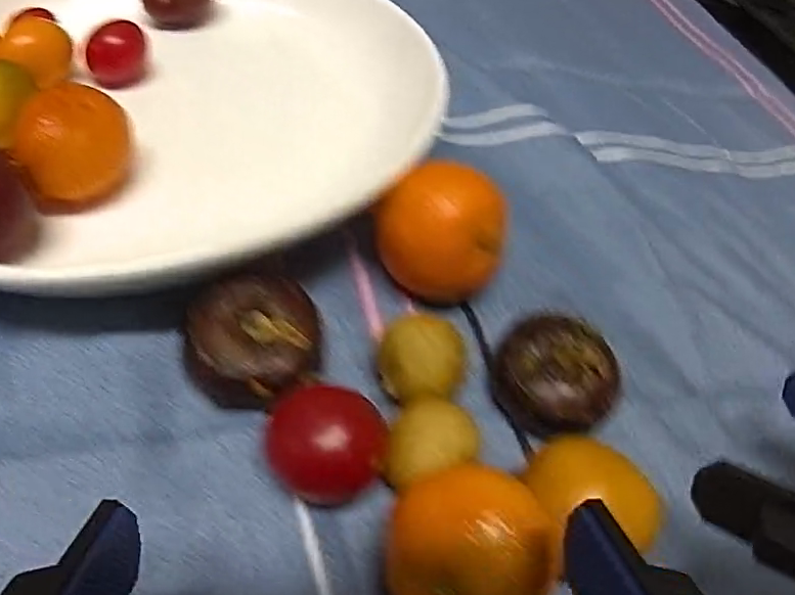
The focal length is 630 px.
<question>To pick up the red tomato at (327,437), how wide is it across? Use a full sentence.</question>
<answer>To grasp the red tomato at (327,437), the gripper must open about 3.0 cm.</answer>
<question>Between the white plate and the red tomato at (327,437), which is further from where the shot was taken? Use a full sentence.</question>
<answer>Of the two, the red tomato at (327,437) and the white plate, the farther is the white plate.</answer>
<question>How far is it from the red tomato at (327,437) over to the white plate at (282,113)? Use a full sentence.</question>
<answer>The real-world distance between the red tomato at (327,437) and the white plate at (282,113) is approximately 16.1 cm.</answer>
